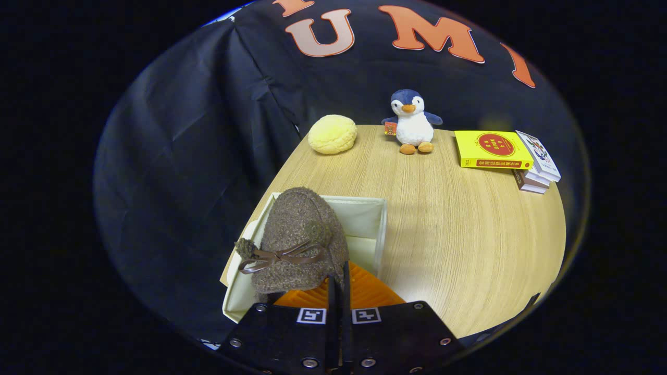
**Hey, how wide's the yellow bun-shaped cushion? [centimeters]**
16.4

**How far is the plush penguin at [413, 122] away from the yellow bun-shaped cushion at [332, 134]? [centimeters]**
25.5

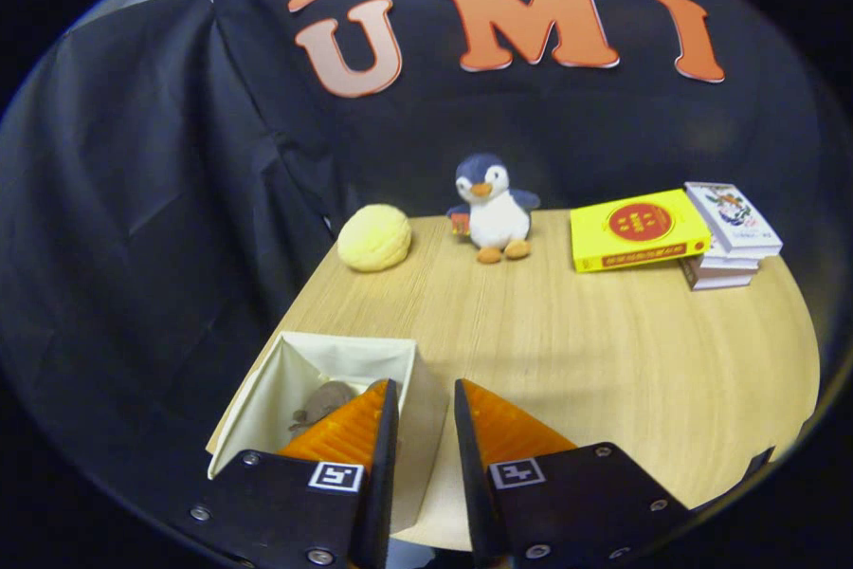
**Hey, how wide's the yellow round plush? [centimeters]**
16.2

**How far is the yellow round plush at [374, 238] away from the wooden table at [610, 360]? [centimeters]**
50.9

